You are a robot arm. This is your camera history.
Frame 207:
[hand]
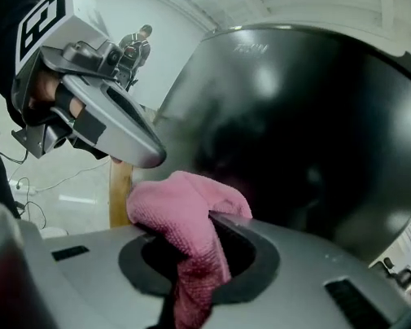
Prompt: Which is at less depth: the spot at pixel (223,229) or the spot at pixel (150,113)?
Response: The spot at pixel (223,229)

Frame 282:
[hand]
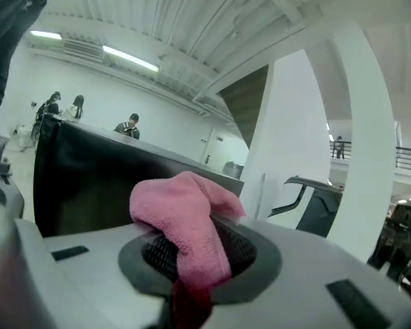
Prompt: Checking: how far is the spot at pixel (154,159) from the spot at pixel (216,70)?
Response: Approx. 2549 millimetres

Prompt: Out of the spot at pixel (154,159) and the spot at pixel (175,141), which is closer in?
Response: The spot at pixel (154,159)

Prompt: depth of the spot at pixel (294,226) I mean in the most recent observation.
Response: Approx. 844 millimetres

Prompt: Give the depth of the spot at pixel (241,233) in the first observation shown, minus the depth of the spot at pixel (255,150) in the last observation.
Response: -1106 millimetres

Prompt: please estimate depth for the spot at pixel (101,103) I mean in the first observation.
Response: Approx. 66 millimetres

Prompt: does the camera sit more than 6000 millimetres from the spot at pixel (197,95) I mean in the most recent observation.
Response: No

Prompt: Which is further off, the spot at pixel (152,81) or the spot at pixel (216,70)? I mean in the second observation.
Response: The spot at pixel (152,81)

